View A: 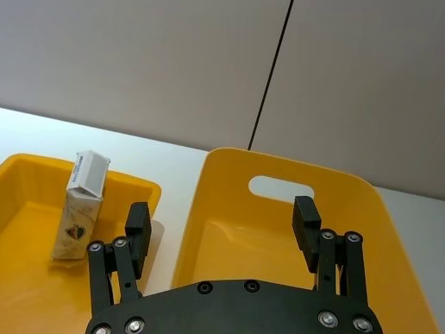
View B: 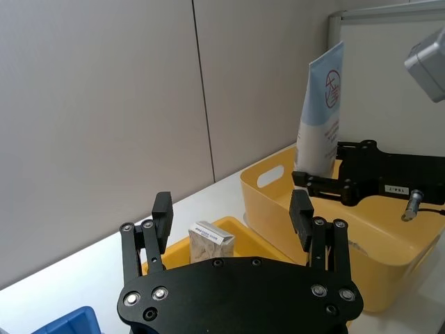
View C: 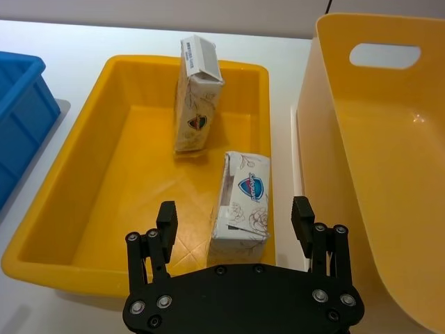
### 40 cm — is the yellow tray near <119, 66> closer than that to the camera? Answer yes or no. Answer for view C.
Yes

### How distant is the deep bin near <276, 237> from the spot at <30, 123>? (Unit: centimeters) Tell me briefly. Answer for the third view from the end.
approx 42.5 cm

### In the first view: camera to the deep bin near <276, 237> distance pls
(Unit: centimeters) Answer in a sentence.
Its depth is about 45.7 cm.

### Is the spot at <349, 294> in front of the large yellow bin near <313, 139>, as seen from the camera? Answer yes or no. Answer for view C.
Yes

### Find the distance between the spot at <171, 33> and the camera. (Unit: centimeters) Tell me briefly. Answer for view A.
47.1 cm from the camera.

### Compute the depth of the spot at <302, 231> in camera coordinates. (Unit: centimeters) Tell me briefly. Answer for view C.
Estimated at 15.5 cm.

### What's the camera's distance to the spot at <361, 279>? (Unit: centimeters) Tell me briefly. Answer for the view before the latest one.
37.3 cm or so.

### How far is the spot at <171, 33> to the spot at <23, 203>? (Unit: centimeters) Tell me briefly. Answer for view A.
Best guess: 29.8 cm.

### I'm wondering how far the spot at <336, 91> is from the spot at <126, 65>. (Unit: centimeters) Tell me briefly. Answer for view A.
Best guess: 31.9 cm.

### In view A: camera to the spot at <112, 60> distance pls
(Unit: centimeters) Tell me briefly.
Maybe 50.0 cm.

